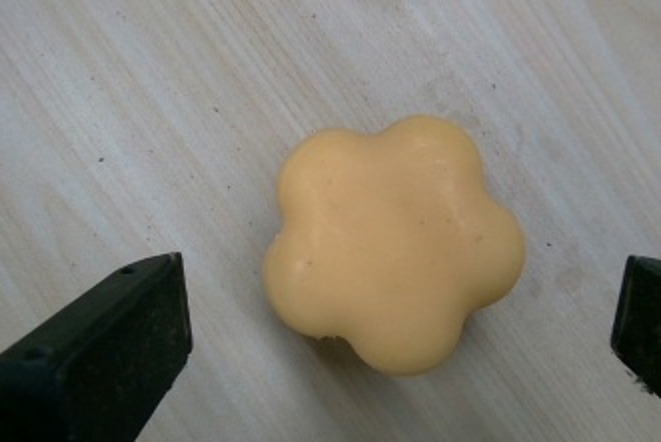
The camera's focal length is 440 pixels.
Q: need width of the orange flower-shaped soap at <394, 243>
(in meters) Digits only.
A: 0.058
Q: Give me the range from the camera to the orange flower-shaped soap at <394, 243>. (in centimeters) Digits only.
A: 10.0
